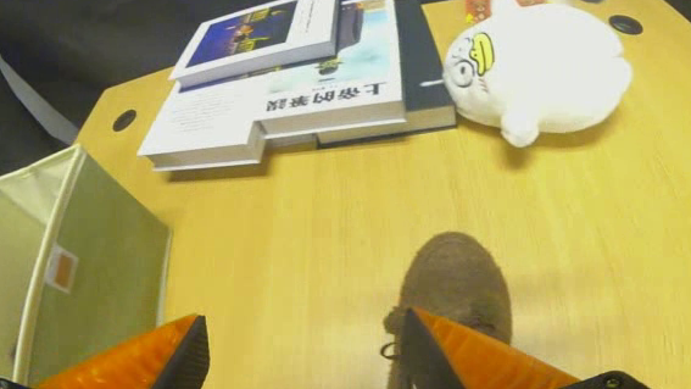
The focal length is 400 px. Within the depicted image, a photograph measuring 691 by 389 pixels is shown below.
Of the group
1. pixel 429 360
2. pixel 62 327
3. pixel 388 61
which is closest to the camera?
pixel 429 360

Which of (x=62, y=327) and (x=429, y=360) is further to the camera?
(x=62, y=327)

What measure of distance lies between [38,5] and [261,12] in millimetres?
610

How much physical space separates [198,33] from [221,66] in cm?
16.5

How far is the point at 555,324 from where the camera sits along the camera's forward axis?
0.912 feet

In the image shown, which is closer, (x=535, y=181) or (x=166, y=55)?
(x=535, y=181)

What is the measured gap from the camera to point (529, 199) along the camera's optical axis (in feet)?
1.158

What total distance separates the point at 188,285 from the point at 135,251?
7.2 centimetres

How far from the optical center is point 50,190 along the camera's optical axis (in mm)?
373

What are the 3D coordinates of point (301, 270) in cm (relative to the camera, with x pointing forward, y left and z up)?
(38.4, 4.2, -8.5)

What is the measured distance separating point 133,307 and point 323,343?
0.197m

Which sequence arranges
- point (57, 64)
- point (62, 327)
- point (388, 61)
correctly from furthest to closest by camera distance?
point (57, 64), point (388, 61), point (62, 327)

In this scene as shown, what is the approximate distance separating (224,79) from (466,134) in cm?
31.9

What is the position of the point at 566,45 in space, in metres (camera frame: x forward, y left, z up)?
(0.316, -0.215, 0.155)

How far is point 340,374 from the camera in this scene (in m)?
0.310

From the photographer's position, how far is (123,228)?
14.70 inches

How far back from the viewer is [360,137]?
0.456 m

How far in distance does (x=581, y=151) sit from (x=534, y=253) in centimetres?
13.7

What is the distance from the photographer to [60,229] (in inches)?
11.05

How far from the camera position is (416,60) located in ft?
1.489

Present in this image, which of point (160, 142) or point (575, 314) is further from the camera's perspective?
point (160, 142)

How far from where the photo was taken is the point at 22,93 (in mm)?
859

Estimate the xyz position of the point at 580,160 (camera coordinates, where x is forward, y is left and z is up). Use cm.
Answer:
(35.6, -24.0, 3.4)
